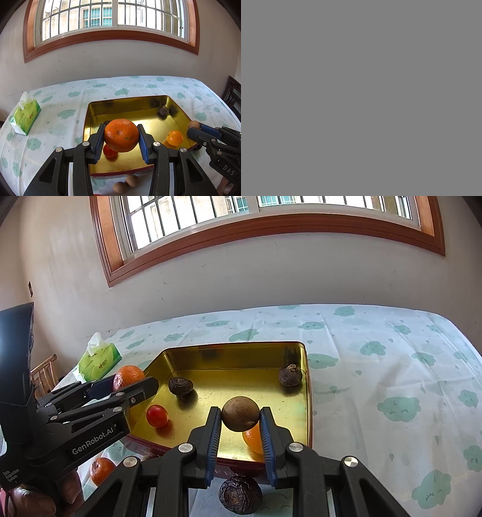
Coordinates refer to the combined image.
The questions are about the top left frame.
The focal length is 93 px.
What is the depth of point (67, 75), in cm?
55.5
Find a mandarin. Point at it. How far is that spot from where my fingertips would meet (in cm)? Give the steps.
Where the fingertips would meet: pixel (120, 126), depth ≈ 13.1 cm
Mandarin: pixel (121, 135), depth ≈ 9.4 cm
Ahead = object depth - fingertip depth = 9.4 - 13.1 = -3.7 cm
Right of the fingertips ≈ 0.0 cm
Down from the fingertips ≈ 0.0 cm
Total distance = sqrt(ahead^2 + right^2 + down^2) = sqrt((-3.7)^2 + 0.0^2 + 0.0^2) = 3.7 cm
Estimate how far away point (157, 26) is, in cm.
61.3
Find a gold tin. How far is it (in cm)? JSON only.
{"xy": [177, 108], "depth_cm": 22.0}
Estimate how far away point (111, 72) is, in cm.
60.7
